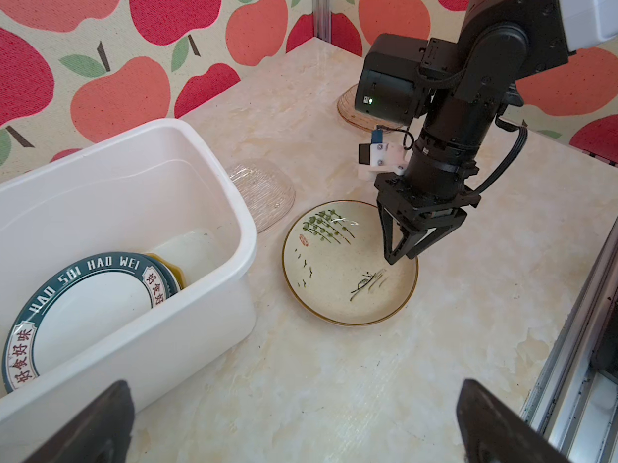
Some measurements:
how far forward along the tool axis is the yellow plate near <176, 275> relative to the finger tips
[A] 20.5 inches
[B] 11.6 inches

[B] 11.6 inches

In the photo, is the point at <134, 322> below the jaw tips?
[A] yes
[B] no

[B] no

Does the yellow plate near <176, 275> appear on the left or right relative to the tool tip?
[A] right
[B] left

[B] left

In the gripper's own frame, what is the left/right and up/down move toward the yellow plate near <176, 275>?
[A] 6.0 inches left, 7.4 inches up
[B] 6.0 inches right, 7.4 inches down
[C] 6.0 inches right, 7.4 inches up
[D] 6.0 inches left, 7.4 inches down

[D] 6.0 inches left, 7.4 inches down

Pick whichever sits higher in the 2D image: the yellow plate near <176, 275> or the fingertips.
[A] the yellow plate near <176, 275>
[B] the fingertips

[A] the yellow plate near <176, 275>

